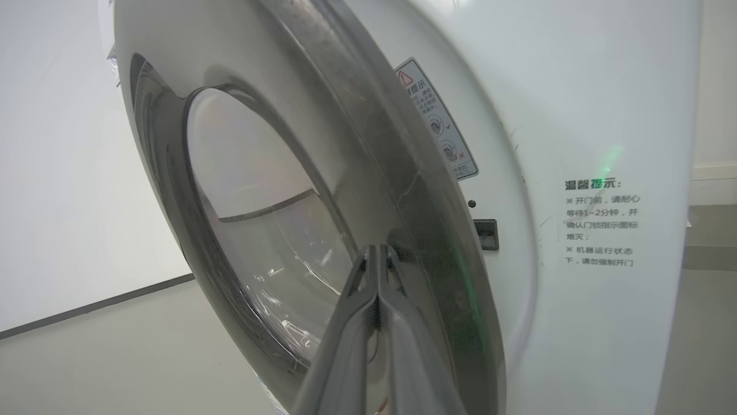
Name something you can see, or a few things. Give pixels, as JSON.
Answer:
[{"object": "washing machine", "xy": [604, 115]}, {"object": "door", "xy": [259, 202]}]

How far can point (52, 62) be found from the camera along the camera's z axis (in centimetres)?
91.8
